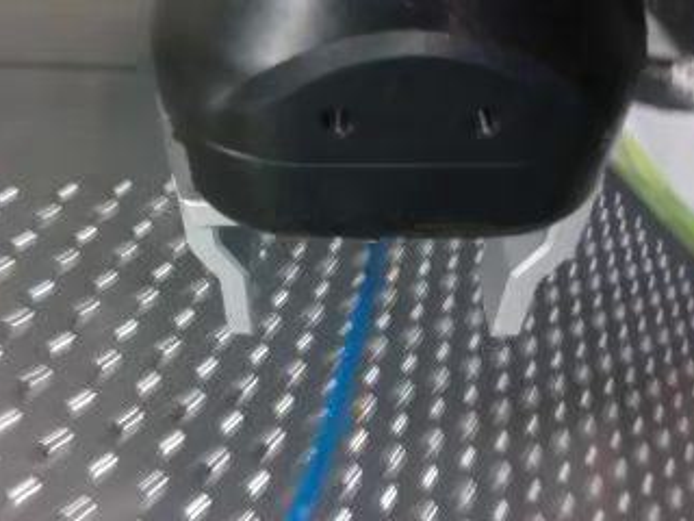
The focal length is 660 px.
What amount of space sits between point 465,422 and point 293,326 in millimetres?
74

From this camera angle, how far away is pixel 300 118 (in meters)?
0.078

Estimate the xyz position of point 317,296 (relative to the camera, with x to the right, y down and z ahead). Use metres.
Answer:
(-0.011, 0.014, 0.255)

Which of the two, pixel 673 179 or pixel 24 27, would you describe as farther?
pixel 673 179

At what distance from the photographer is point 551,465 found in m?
0.255

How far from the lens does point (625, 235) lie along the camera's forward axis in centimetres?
40.8

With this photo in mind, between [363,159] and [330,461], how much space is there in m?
0.149

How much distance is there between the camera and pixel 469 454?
239 millimetres

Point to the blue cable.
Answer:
(348,359)

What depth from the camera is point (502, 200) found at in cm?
8.9

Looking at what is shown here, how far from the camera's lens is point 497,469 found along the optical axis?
0.240 m

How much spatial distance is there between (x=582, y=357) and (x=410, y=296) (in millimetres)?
91

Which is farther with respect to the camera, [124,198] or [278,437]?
[124,198]

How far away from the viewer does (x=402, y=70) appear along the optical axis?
0.240 ft

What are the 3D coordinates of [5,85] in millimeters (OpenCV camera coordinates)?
(-131, -67, 252)

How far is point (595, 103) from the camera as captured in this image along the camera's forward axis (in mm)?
80

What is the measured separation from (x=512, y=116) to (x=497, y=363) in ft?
0.702

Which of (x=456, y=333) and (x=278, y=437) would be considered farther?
(x=456, y=333)
